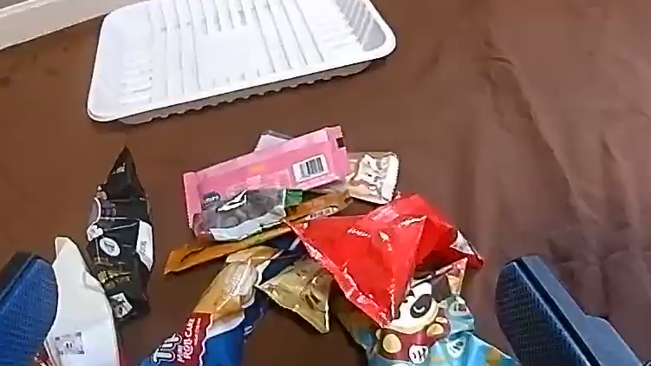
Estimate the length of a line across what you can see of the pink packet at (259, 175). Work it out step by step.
True size ≈ 12.6 cm
Endpoints: (184, 198), (345, 150)
Apparent size = √((345 - 184)² + (198 - 150)²) = 168 px
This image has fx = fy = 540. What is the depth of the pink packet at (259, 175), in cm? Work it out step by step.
Depth = focal length × true size / apparent size = 540 × 12.6 / 168 = 40.5 cm
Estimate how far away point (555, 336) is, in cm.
8.3
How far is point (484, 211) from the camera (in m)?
0.356
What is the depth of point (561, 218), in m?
0.338
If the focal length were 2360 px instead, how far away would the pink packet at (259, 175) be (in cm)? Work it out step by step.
Depth = focal length × true size / apparent size = 2360 × 12.6 / 168 = 177.0 cm
